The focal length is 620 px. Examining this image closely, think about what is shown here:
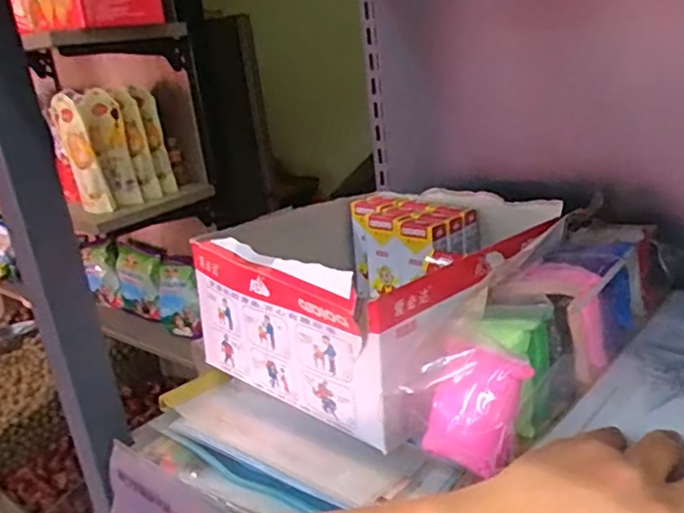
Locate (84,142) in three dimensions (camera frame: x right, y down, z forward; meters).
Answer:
(-0.493, -0.220, 1.233)

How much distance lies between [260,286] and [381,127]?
31.4cm

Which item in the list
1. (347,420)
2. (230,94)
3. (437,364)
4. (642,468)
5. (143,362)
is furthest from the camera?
(143,362)

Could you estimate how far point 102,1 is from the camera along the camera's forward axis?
3.540ft

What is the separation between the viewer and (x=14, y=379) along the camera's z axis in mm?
1860

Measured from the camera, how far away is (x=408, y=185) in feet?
2.138

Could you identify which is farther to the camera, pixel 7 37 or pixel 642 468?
pixel 7 37

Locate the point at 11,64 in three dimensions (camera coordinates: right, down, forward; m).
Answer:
(-0.188, -0.110, 0.369)

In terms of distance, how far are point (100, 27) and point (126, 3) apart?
2.63 inches

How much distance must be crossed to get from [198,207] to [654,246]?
117.1cm

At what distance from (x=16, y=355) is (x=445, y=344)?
1.896m

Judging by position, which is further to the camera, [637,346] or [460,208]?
[460,208]

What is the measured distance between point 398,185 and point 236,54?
1600mm

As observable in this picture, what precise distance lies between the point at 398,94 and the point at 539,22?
0.147m

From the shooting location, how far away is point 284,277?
1.239 feet

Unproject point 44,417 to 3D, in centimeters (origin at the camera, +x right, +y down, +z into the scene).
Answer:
(-77.0, 41.9, 167.1)

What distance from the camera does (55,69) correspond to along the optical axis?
1514 millimetres

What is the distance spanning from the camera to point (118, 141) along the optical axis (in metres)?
1.271

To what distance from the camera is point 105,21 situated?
3.682 ft

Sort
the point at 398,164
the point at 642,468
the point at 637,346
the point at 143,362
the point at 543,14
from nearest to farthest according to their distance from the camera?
the point at 642,468 < the point at 637,346 < the point at 543,14 < the point at 398,164 < the point at 143,362

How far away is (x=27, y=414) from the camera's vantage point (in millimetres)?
1657

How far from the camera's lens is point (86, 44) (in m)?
1.105

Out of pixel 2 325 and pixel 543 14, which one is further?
pixel 2 325
